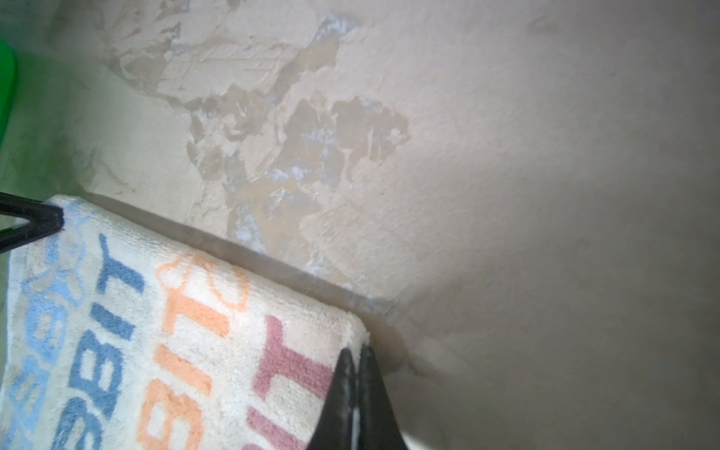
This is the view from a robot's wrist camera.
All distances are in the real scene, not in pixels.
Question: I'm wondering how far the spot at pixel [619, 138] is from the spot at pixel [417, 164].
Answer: ~65 mm

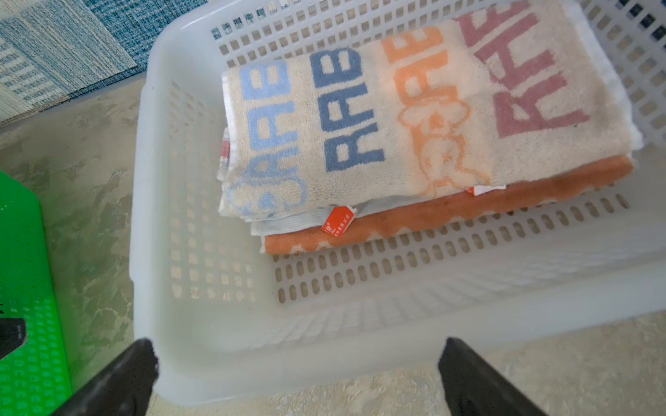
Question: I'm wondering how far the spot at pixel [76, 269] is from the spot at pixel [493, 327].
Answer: ~373 mm

